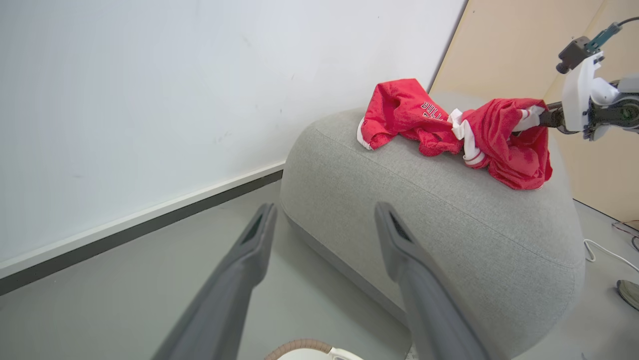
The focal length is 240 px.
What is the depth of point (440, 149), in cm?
41.6
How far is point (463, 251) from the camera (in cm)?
36.0
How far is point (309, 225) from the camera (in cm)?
54.6
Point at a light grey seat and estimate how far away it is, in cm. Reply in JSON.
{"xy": [429, 215], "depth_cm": 38.4}
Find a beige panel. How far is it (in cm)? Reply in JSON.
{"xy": [504, 45], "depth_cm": 128.0}
